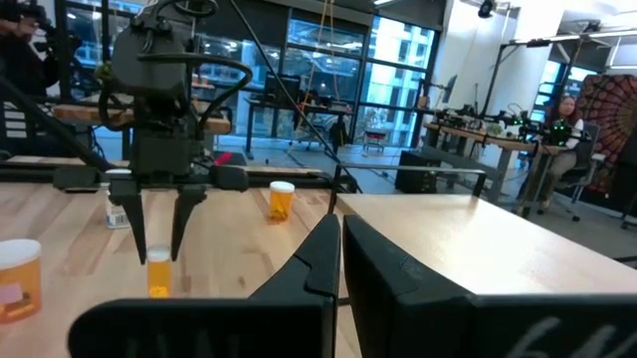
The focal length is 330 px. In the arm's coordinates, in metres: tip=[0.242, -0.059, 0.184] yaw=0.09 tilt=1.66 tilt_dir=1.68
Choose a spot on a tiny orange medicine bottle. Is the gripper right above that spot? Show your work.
Tiny orange medicine bottle: pixel (157, 275)
Going straight down, the gripper lands: below the picture
Gap right in the picture ≈ -0.155 m
Gap up in the picture ≈ 0.207 m
Picture right, in the arm's axes = (cos(yaw), sin(yaw)) = (cos(0.09), sin(0.09)) = (0.996, 0.090)
Picture up, in the arm's axes = (-sin(yaw), cos(yaw)) = (-0.090, 0.996)
Move = gap right × picture right + gap up × picture up = -0.155 × (0.996, 0.090) + 0.207 × (-0.090, 0.996) = (-0.173, 0.192) m
Goal = tip + move = (0.242, -0.059) + (-0.173, 0.192) = (0.069, 0.133) m
Length of the move = √((-0.173)² + 0.192²) = 0.258 m
Lined up (within 0.02 m)? 0.258 ≥ 0.02, so no
